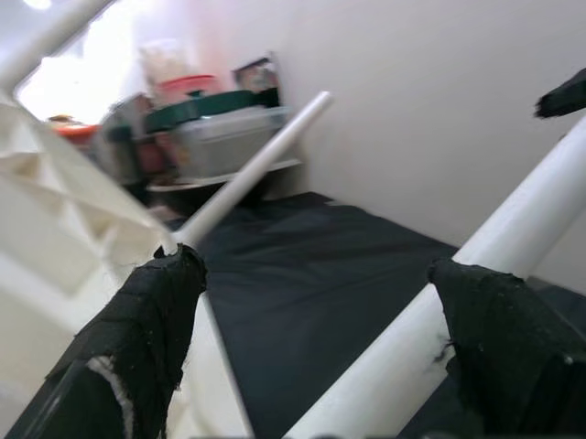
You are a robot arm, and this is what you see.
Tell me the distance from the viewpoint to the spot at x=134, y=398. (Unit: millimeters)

66 mm

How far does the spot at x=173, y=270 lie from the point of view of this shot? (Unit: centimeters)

8.3 cm

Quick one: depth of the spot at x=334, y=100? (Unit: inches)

30.8 in

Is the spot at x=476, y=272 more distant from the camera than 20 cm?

No

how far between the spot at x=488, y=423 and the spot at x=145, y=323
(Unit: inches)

2.8 in

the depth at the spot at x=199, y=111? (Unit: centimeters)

84.3 cm

